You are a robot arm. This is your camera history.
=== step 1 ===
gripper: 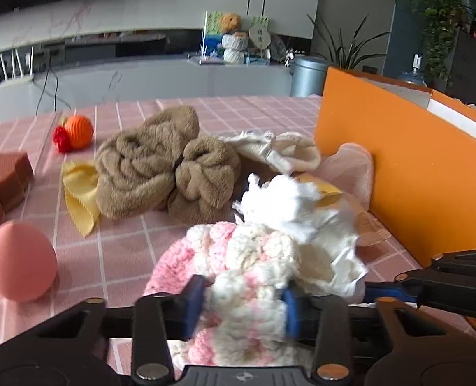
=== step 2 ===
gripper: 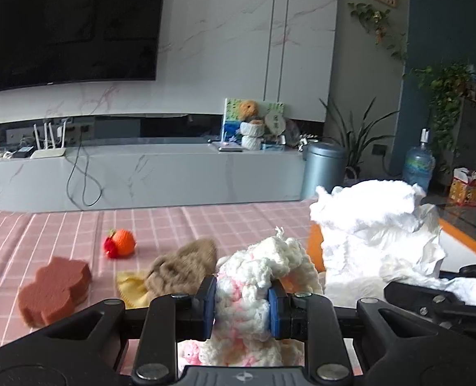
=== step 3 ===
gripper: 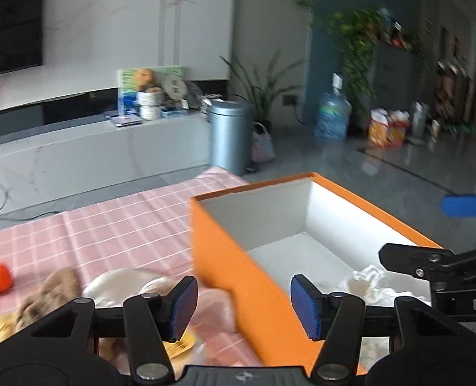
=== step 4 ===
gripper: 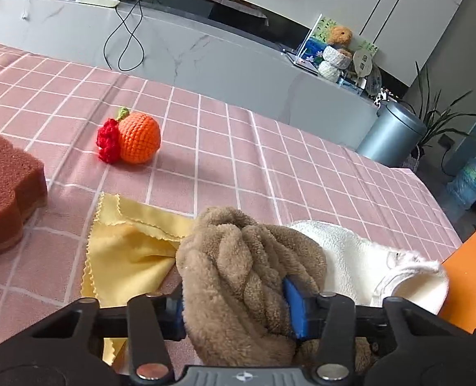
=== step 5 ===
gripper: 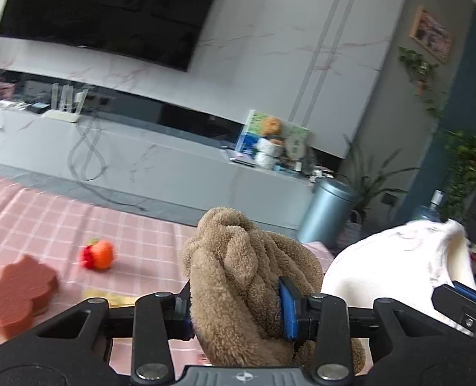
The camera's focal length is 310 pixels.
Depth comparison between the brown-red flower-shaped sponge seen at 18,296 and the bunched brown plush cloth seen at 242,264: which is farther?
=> the brown-red flower-shaped sponge
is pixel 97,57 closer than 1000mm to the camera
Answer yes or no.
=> no
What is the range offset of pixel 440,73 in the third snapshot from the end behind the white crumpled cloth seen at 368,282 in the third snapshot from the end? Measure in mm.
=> about 3377mm
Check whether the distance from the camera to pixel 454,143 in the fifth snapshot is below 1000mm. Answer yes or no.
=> no
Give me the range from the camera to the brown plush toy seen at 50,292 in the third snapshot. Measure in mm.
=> about 264mm
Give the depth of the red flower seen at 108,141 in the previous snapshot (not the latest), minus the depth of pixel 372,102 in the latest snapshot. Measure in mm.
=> -1712mm
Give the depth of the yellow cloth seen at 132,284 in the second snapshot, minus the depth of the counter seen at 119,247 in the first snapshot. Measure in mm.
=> 166mm
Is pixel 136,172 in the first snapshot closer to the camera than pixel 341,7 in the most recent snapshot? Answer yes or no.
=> yes
